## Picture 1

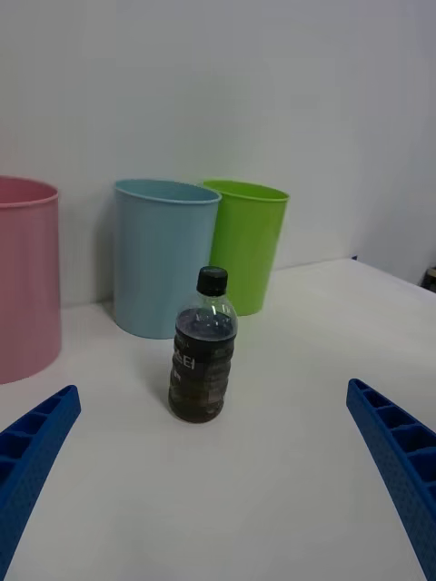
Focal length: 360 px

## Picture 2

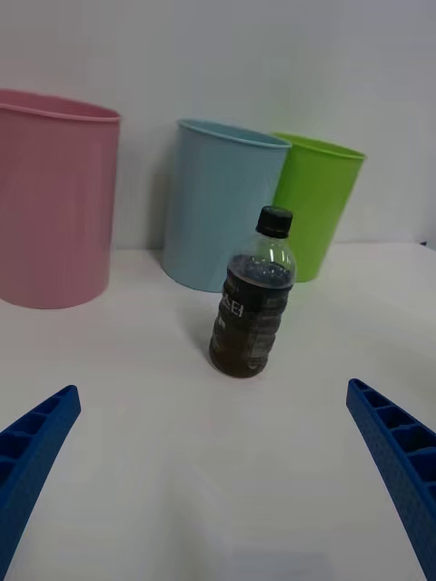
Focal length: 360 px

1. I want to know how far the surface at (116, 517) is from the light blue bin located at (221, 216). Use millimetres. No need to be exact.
358 millimetres.
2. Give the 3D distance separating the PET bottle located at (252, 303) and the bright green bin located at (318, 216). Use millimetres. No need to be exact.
285 millimetres.
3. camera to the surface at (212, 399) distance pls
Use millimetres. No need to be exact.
358 millimetres.
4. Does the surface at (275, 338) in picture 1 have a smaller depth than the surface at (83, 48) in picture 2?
No.
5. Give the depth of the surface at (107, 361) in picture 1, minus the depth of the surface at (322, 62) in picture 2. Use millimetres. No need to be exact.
-83 millimetres.
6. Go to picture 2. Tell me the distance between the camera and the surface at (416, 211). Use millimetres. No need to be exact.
891 millimetres.
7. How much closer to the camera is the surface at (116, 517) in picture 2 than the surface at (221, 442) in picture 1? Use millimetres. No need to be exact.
155 millimetres.
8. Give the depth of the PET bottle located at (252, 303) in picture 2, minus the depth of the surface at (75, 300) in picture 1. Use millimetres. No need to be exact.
-270 millimetres.
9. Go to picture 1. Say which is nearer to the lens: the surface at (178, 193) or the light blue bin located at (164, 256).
The light blue bin located at (164, 256).
